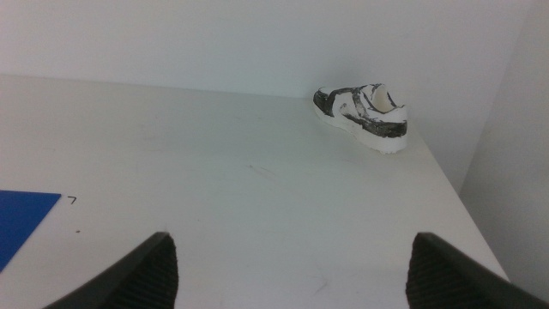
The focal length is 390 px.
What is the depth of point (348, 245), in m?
0.357
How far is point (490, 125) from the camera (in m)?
0.631
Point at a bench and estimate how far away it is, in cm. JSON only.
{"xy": [256, 189], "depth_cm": 42.0}
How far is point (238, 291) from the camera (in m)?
0.303
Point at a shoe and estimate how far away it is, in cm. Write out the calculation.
Location: (362, 115)
Endpoints: (351, 134), (381, 83)
Apparent span = sqrt((381 - 351)^2 + (134 - 83)^2) = 59 px
Real span ≈ 8.2 cm
Distance = focal length * real span / apparent span = 390 * 8.2 / 59 = 54.2 cm
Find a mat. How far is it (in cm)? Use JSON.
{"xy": [21, 218], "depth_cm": 35.1}
